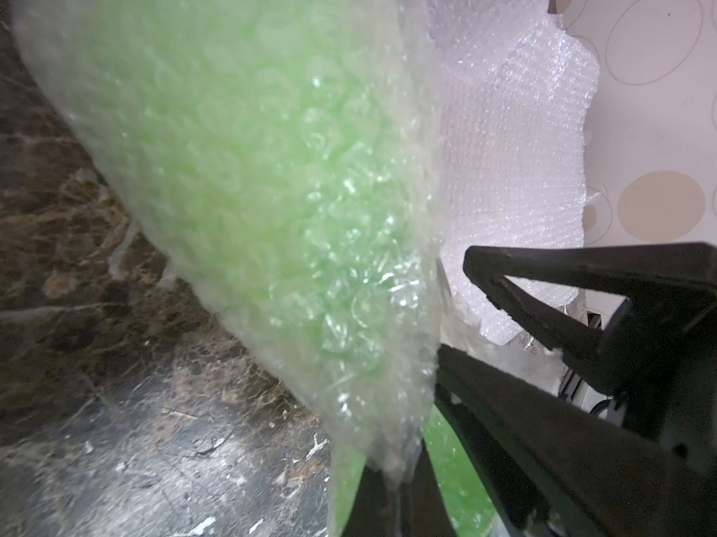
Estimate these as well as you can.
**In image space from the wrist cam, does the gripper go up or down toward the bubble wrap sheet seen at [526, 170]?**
up

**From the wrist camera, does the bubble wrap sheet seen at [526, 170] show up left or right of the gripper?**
right

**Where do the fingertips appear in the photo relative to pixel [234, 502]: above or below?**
above

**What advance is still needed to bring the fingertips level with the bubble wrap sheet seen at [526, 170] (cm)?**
about 30 cm

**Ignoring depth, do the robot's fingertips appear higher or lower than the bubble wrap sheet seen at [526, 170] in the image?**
lower

